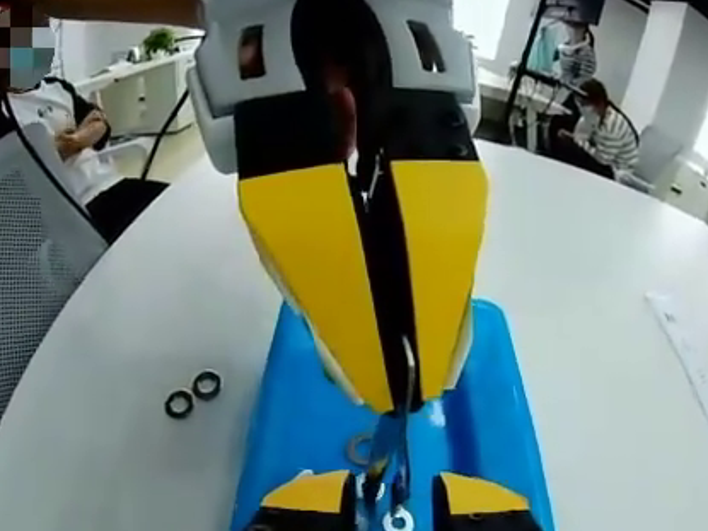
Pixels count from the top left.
| more remote of the spot at pixel <526, 383> and the spot at pixel <510, 395> | spot at pixel <526, 383> |
| more remote of the spot at pixel <478, 16> and the spot at pixel <372, 516> | spot at pixel <478, 16> |
| more remote of the spot at pixel <654, 355> and the spot at pixel <565, 159> | spot at pixel <565, 159> |
